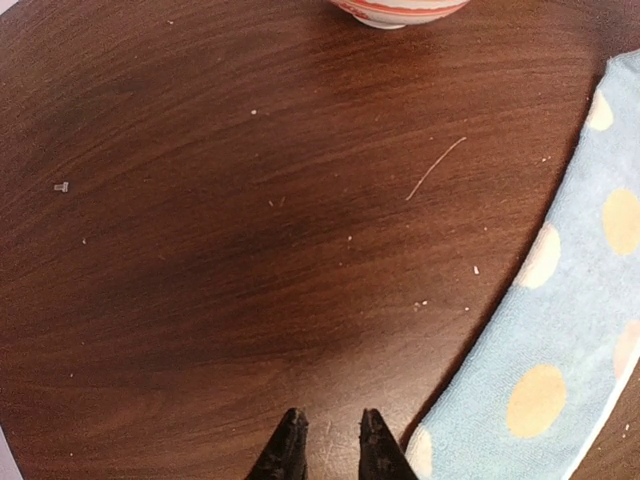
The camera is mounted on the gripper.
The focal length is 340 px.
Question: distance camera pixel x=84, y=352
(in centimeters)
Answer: 16.3 centimeters

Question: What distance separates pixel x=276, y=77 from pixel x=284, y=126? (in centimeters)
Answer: 3.5 centimeters

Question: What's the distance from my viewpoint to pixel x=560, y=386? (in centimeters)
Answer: 16.1 centimeters

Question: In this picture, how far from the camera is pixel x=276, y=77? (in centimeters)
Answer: 18.2 centimeters

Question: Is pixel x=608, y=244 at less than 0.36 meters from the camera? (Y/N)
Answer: Y

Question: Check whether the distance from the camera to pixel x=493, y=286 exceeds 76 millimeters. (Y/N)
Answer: Y

